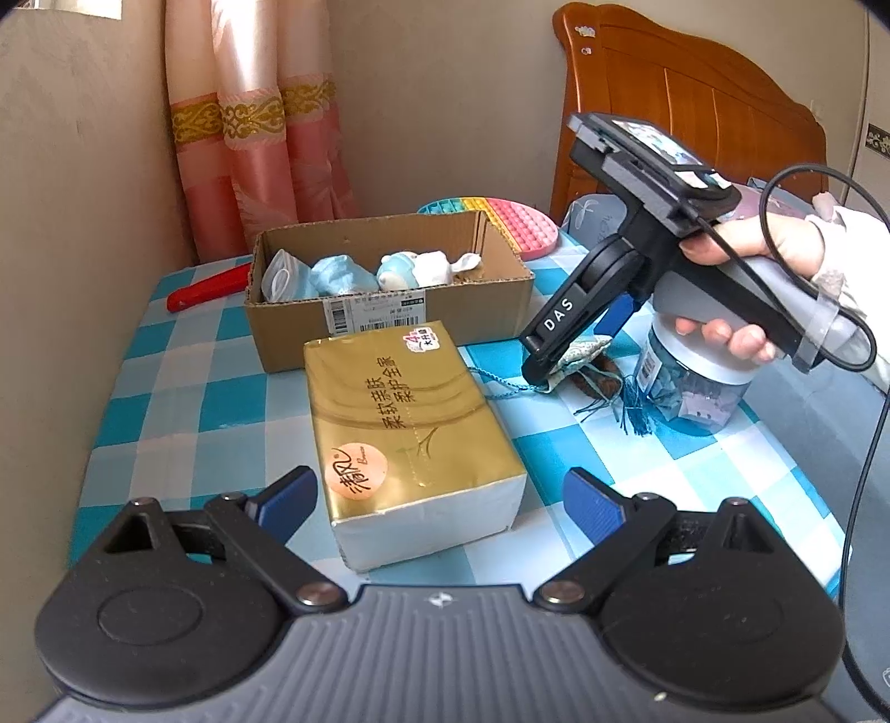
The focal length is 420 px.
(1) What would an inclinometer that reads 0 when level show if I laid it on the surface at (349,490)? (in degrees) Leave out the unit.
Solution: 4
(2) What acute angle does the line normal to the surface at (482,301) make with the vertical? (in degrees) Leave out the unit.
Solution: 87
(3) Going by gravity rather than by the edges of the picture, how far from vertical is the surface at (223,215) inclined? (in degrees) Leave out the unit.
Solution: 3
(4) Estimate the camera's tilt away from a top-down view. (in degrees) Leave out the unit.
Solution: 49
